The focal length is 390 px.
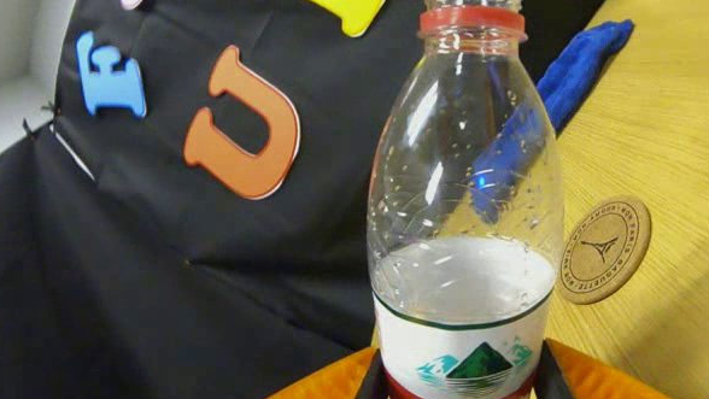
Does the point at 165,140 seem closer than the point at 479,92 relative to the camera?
No

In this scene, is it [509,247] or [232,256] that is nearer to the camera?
[509,247]

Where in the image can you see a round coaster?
(605, 250)

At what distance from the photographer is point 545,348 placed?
0.119 metres

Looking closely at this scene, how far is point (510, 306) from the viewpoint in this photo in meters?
0.088

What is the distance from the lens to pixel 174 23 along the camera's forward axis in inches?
25.50

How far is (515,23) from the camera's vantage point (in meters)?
0.086

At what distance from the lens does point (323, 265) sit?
0.728 m

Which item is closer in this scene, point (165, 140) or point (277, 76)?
point (277, 76)

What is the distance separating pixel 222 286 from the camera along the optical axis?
774 millimetres

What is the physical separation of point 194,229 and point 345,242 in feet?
1.113

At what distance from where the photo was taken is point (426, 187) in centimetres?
9.1

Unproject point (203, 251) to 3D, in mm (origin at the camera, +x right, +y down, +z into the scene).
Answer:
(-331, 123, 779)

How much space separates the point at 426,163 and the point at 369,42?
0.513m

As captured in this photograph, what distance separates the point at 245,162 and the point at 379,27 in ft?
1.155

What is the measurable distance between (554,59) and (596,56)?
119 millimetres

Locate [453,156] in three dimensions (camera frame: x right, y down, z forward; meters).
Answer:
(0.023, -0.012, 0.087)

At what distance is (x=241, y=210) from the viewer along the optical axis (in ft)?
2.385
